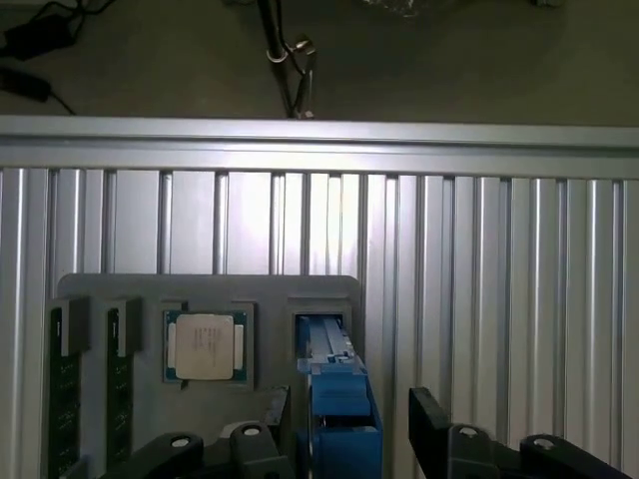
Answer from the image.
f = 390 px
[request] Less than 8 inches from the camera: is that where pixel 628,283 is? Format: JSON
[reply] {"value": false}
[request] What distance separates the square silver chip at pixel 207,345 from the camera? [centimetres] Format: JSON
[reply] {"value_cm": 25}
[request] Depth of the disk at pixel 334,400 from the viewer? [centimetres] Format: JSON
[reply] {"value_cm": 12}
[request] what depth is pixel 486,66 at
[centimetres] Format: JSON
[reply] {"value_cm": 111}
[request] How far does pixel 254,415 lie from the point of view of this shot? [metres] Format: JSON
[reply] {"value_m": 0.26}
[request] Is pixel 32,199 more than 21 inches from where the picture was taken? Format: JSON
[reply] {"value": false}
